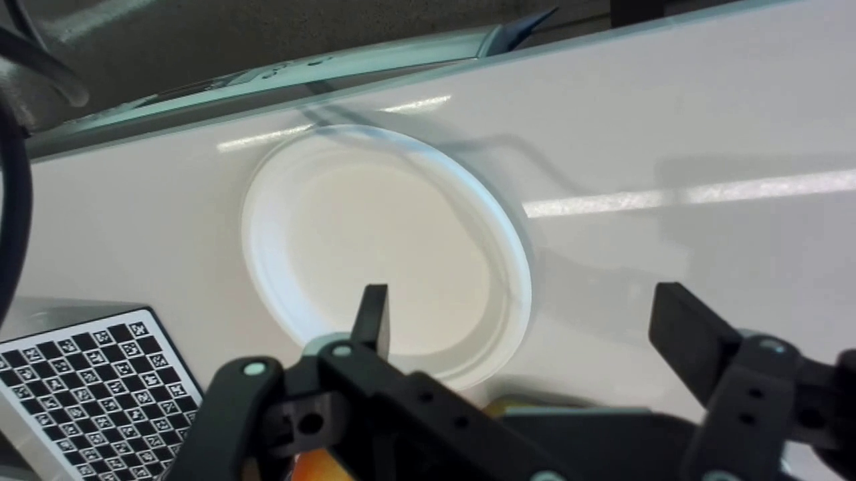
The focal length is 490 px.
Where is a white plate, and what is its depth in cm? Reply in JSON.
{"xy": [394, 248], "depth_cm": 35.4}
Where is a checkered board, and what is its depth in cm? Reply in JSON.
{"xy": [99, 393], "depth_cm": 52.2}
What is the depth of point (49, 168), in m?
0.429
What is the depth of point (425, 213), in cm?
33.1
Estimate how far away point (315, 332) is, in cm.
41.3
